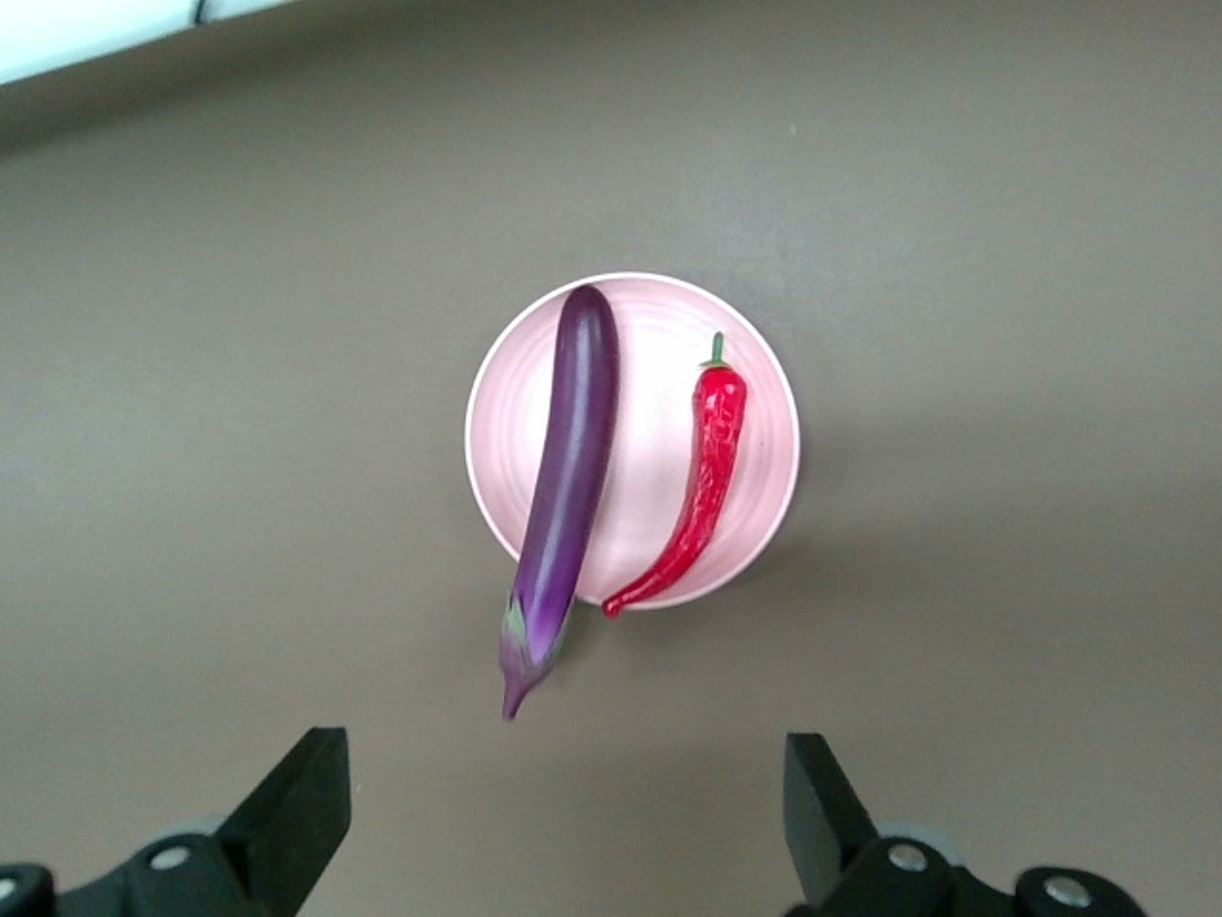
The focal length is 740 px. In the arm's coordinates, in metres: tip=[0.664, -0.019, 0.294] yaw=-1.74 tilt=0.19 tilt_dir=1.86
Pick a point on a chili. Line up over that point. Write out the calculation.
Chili: at (703, 490)
Going straight down, the gripper lands at: (683, 485)
Error right in the image ~ 0.013 m
Error up in the image ~ 0.002 m
Image right, in the arm's axes = (cos(yaw), sin(yaw)) = (cos(-1.74), sin(-1.74)) = (-0.168, -0.986)
Image up, in the arm's axes = (-sin(yaw), cos(yaw)) = (0.986, -0.168)
Move = error right * image right + error up * image up = 0.013 * (-0.168, -0.986) + 0.002 * (0.986, -0.168) = (0.000, -0.013) m
Target = tip + move = (0.664, -0.019) + (0.000, -0.013) = (0.664, -0.032) m
Distance to move = sqrt(0.000**2 + (-0.013)**2) = 0.013 m
Lined up before moving (within 0.02 m)? 0.013 < 0.02, so yes
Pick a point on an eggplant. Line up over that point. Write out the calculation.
Eggplant: at (568, 490)
Going straight down, the gripper lands at: (683, 485)
Error right in the image ~ -0.062 m
Error up in the image ~ 0.006 m
Image right, in the arm's axes = (cos(yaw), sin(yaw)) = (cos(-1.74), sin(-1.74)) = (-0.168, -0.986)
Image up, in the arm's axes = (-sin(yaw), cos(yaw)) = (0.986, -0.168)
Move = error right * image right + error up * image up = -0.062 * (-0.168, -0.986) + 0.006 * (0.986, -0.168) = (0.016, 0.060) m
Target = tip + move = (0.664, -0.019) + (0.016, 0.060) = (0.680, 0.041) m
Distance to move = sqrt(0.016**2 + 0.060**2) = 0.062 m
Lined up before moving (within 0.02 m)? 0.062 >= 0.02, so no
